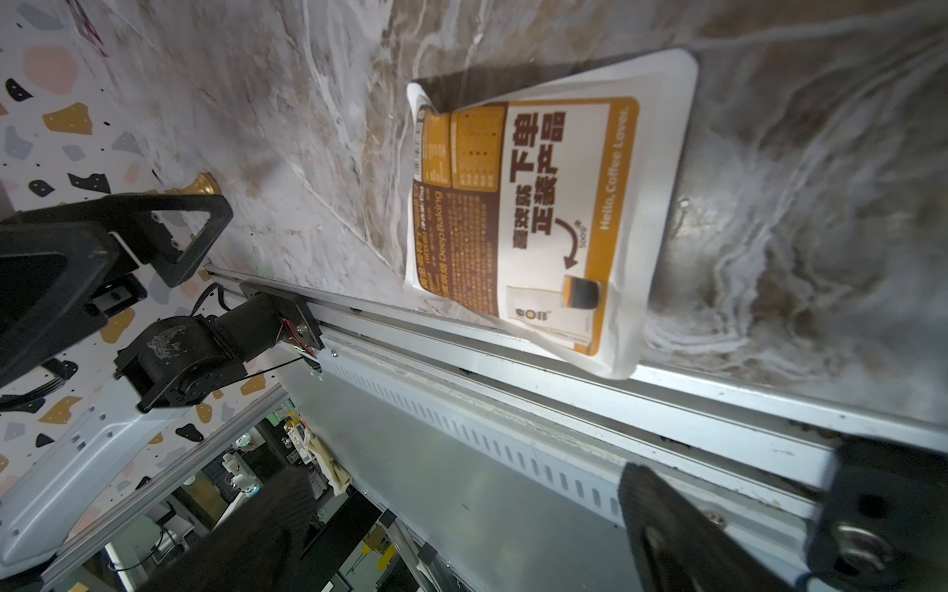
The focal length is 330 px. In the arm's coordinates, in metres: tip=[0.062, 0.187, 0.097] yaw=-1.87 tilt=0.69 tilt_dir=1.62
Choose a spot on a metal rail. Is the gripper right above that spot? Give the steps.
Metal rail: pixel (394, 315)
Going straight down, the gripper lands at: (559, 355)
Gap right in the picture ≈ -0.141 m
Gap up in the picture ≈ -0.080 m, ignoring height (the point only appears above the landing spot because of the viewpoint)
Picture right, in the arm's axes = (cos(yaw), sin(yaw)) = (cos(-1.87), sin(-1.87)) = (-0.295, -0.956)
Picture up, in the arm's axes = (-sin(yaw), cos(yaw)) = (0.956, -0.295)
Move = gap right · picture right + gap up · picture up = -0.141 · (-0.295, -0.956) + (-0.080) · (0.956, -0.295) = (-0.035, 0.158) m
Target = tip + move = (0.062, 0.187) + (-0.035, 0.158) = (0.027, 0.345) m
Distance to move = √((-0.035)² + 0.158²) = 0.162 m
Lined up (within 0.02 m)? 0.162 ≥ 0.02, so no
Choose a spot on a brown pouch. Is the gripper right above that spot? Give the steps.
Brown pouch: pixel (538, 205)
Going straight down, the gripper lands at: (559, 355)
Gap right in the picture ≈ -0.021 m
Gap up in the picture ≈ 0.050 m
Picture right, in the arm's axes = (cos(yaw), sin(yaw)) = (cos(-1.87), sin(-1.87)) = (-0.295, -0.956)
Picture up, in the arm's axes = (-sin(yaw), cos(yaw)) = (0.956, -0.295)
Move = gap right · picture right + gap up · picture up = -0.021 · (-0.295, -0.956) + 0.050 · (0.956, -0.295) = (0.054, 0.005) m
Target = tip + move = (0.062, 0.187) + (0.054, 0.005) = (0.116, 0.192) m
Distance to move = √(0.054² + 0.005²) = 0.054 m
Lined up (within 0.02 m)? 0.054 ≥ 0.02, so no
